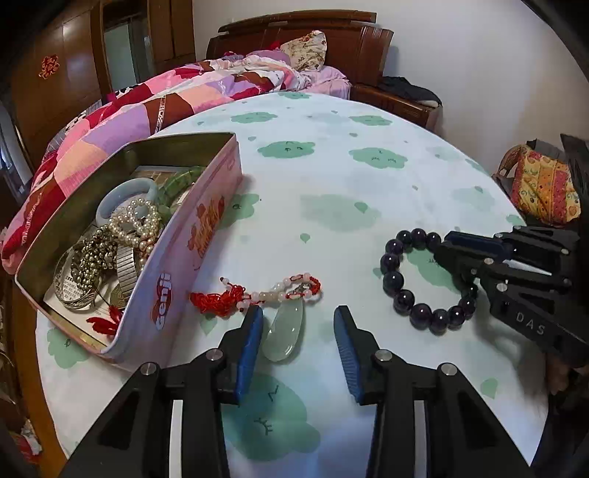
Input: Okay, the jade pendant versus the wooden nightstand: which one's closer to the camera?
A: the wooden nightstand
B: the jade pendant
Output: B
